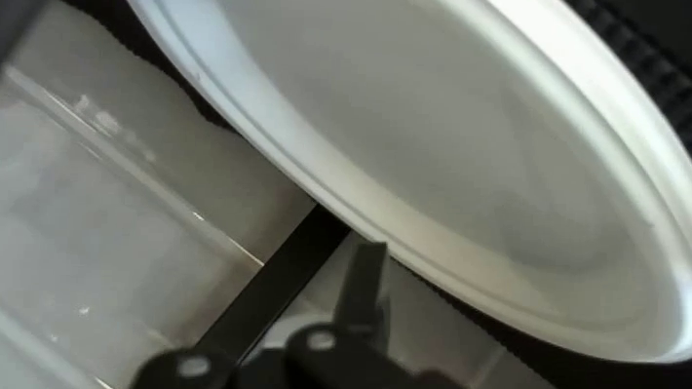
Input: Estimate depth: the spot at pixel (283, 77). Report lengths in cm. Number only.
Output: 27.3
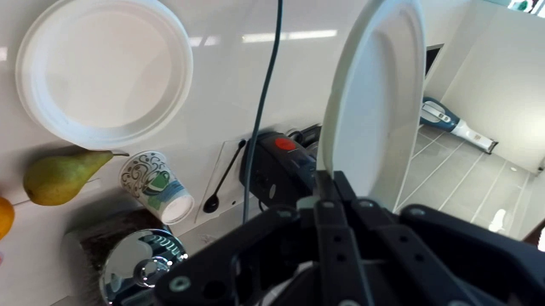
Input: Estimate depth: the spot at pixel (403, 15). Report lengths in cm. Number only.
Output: 18.4
